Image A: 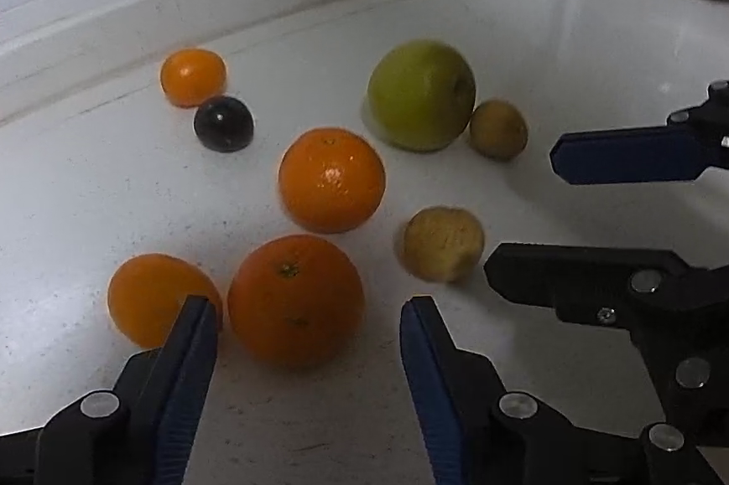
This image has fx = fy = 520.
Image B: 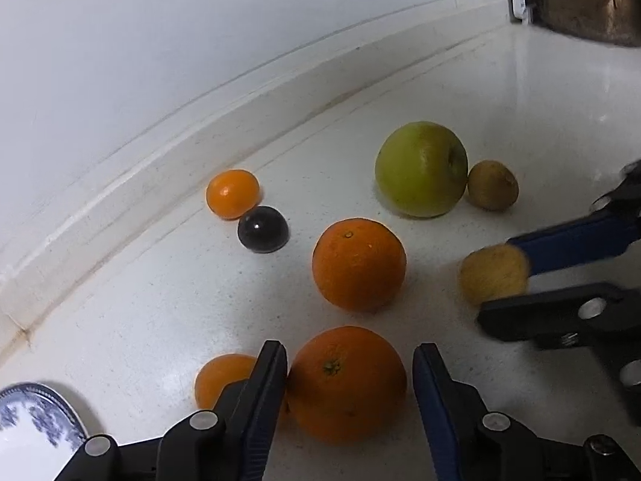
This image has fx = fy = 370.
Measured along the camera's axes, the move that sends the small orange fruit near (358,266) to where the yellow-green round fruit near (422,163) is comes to 3.0cm right, 4.7cm up and 2.2cm forward.
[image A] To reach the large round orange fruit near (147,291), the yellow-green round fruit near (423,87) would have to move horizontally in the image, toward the left.
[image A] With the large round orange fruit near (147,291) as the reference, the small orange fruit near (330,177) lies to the right in the picture.
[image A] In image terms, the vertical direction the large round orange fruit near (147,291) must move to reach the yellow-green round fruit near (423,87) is up.
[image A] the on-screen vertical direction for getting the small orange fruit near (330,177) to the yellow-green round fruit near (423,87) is up
